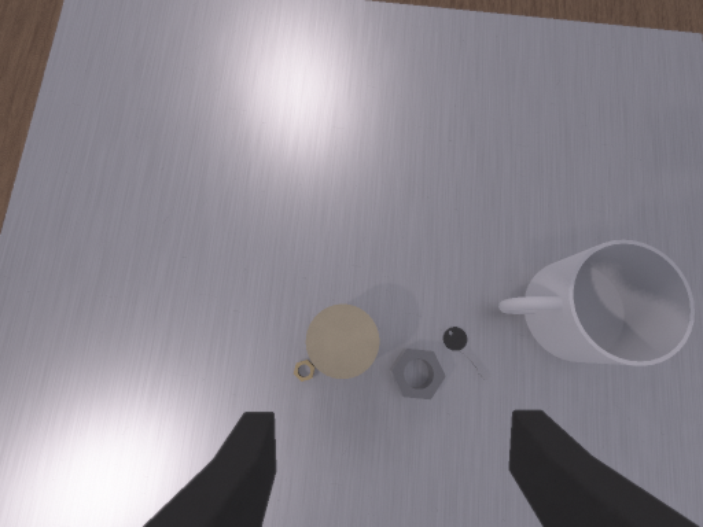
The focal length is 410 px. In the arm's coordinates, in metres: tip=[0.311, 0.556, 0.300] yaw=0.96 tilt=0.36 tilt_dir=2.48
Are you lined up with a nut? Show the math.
Nut: at (309, 365)
Spot straight below the gripper: (357, 377)
Offset right in the image ≈ -0.040 m
Offset up in the image ≈ 0.011 m
Image right, in the arm's axes = (cos(yaw), sin(yaw)) = (cos(0.96), sin(0.96)) = (0.574, 0.819)
Image up, in the arm's axes = (-sin(yaw), cos(yaw)) = (-0.819, 0.574)
Move = offset right · image right + offset up · image up = -0.040 · (0.574, 0.819) + 0.011 · (-0.819, 0.574) = (-0.032, -0.026) m
New position = tip + move = (0.311, 0.556) + (-0.032, -0.026) = (0.279, 0.530) m
Distance to move = √((-0.032)² + (-0.026)²) = 0.041 m
Lined up (within 0.02 m)? 0.041 ≥ 0.02, so no
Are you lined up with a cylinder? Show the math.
Cylinder: at (342, 341)
Spot straight below the gripper: (357, 377)
Offset right in the image ≈ -0.013 m
Offset up in the image ≈ 0.030 m
Image right, in the arm's axes = (cos(yaw), sin(yaw)) = (cos(0.96), sin(0.96)) = (0.574, 0.819)
Image up, in the arm's axes = (-sin(yaw), cos(yaw)) = (-0.819, 0.574)
Move = offset right · image right + offset up · image up = -0.013 · (0.574, 0.819) + 0.030 · (-0.819, 0.574) = (-0.032, 0.007) m
New position = tip + move = (0.311, 0.556) + (-0.032, 0.007) = (0.279, 0.563) m
Distance to move = √((-0.032)² + 0.007²) = 0.033 m
Lined up (within 0.02 m)? 0.033 ≥ 0.02, so no
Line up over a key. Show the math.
Key: at (460, 343)
Spot straight below the gripper: (357, 377)
Offset right in the image ≈ 0.090 m
Offset up in the image ≈ 0.028 m
Image right, in the arm's axes = (cos(yaw), sin(yaw)) = (cos(0.96), sin(0.96)) = (0.574, 0.819)
Image up, in the arm's axes = (-sin(yaw), cos(yaw)) = (-0.819, 0.574)
Move = offset right · image right + offset up · image up = 0.090 · (0.574, 0.819) + 0.028 · (-0.819, 0.574) = (0.029, 0.090) m
New position = tip + move = (0.311, 0.556) + (0.029, 0.090) = (0.340, 0.646) m
Distance to move = √(0.029² + 0.090²) = 0.095 m
Lined up before moving (within 0.02 m)? 0.095 ≥ 0.02, so no
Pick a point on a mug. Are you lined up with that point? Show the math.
Mug: at (610, 305)
Spot straight below the gripper: (357, 377)
Offset right in the image ≈ 0.226 m
Offset up in the image ≈ 0.061 m
Image right, in the arm's axes = (cos(yaw), sin(yaw)) = (cos(0.96), sin(0.96)) = (0.574, 0.819)
Image up, in the arm's axes = (-sin(yaw), cos(yaw)) = (-0.819, 0.574)
Move = offset right · image right + offset up · image up = 0.226 · (0.574, 0.819) + 0.061 · (-0.819, 0.574) = (0.080, 0.220) m
New position = tip + move = (0.311, 0.556) + (0.080, 0.220) = (0.391, 0.776) m
Distance to move = √(0.080² + 0.220²) = 0.234 m
Lined up (within 0.02 m)? 0.234 ≥ 0.02, so no
